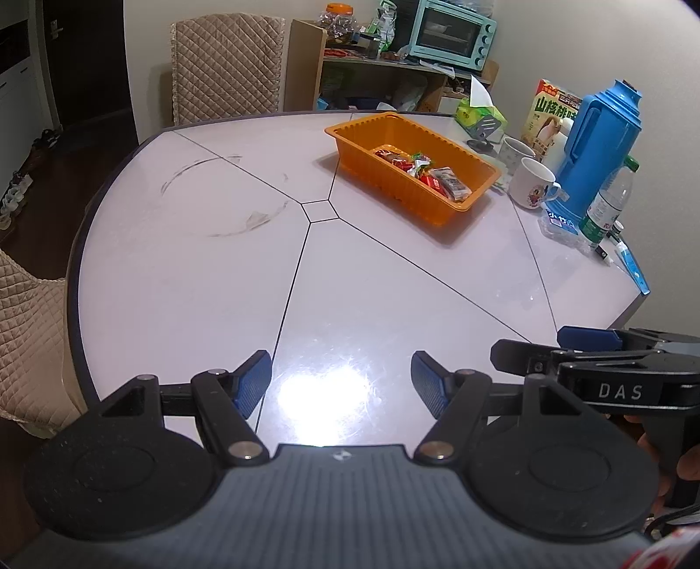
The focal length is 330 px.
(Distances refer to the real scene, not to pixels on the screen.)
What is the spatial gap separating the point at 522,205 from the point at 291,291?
51.0 cm

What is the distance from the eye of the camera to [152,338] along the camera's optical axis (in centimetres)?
31.3

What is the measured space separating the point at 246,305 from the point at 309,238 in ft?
0.44

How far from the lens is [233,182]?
1.647 feet

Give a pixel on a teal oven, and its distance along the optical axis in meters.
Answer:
[453, 32], 1.127 meters

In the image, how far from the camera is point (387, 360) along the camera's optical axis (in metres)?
0.34

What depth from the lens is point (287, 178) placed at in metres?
0.53

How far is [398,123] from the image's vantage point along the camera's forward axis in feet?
2.07

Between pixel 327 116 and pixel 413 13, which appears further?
pixel 413 13

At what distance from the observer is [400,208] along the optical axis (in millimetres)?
521

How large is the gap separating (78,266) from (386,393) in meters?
0.44

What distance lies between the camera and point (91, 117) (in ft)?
6.56

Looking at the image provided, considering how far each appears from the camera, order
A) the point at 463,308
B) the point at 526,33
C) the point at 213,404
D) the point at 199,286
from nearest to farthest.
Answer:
the point at 213,404, the point at 199,286, the point at 463,308, the point at 526,33

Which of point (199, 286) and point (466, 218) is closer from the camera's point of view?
point (199, 286)

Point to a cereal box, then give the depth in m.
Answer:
(548, 111), 0.651 m

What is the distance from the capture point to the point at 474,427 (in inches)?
2.61

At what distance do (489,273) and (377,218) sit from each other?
19.1 centimetres

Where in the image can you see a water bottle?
(610, 201)

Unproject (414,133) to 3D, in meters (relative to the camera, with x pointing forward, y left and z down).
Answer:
(0.620, -0.149, -0.297)

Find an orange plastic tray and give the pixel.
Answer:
(350, 133)

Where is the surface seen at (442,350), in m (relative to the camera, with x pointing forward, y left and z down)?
(0.362, -0.117, 0.086)
